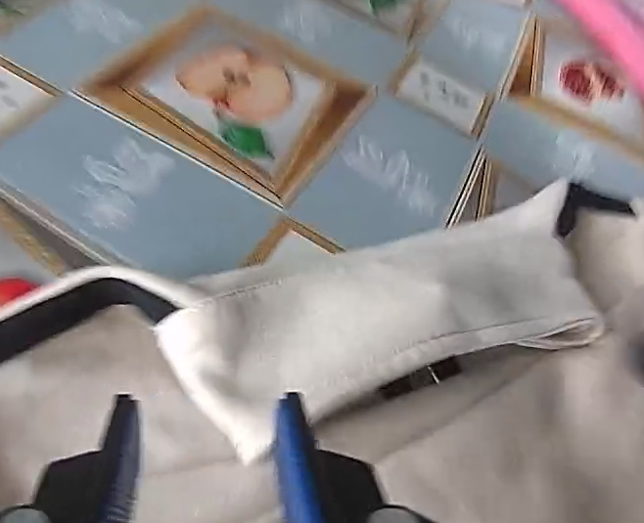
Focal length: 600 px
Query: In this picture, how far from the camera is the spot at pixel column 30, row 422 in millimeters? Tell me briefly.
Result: Estimated at 175 millimeters.
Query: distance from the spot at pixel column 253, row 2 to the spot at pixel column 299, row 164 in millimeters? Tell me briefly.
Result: approx 173 millimeters
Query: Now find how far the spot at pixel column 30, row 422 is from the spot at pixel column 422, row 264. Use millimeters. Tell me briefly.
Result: It comes to 156 millimeters.
